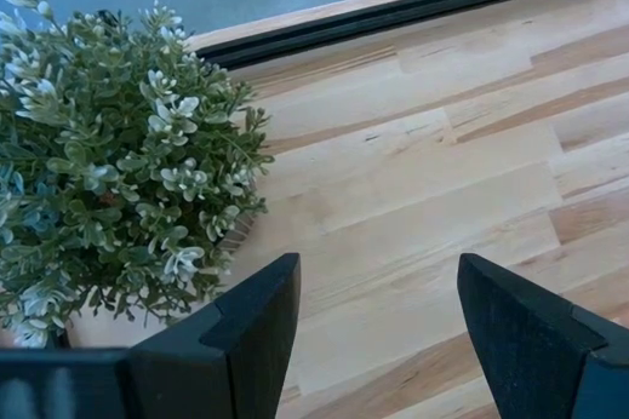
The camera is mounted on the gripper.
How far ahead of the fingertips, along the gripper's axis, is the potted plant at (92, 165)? About 5.5 cm, forward only.
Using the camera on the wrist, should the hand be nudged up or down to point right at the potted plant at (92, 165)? Direction: up.
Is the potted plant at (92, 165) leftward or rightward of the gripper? Left, no doubt.
